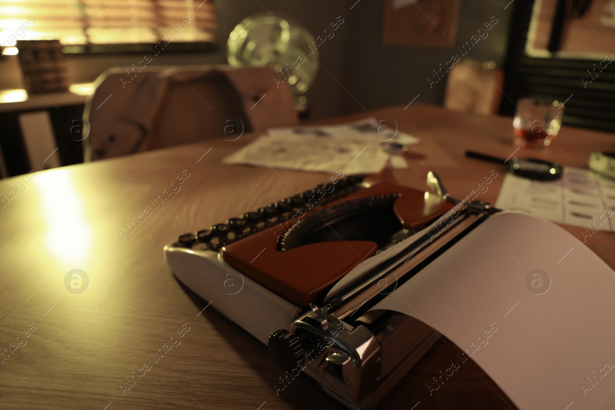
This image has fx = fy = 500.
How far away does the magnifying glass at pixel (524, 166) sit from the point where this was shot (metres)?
About 0.854 m
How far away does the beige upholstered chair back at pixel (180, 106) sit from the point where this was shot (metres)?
About 1.208 m
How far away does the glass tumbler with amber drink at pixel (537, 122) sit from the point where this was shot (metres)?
About 0.996 m
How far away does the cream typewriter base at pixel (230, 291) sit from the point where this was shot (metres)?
About 0.505 m
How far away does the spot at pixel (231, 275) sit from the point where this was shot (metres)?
About 0.503 m
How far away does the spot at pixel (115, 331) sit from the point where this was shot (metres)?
About 0.513 m
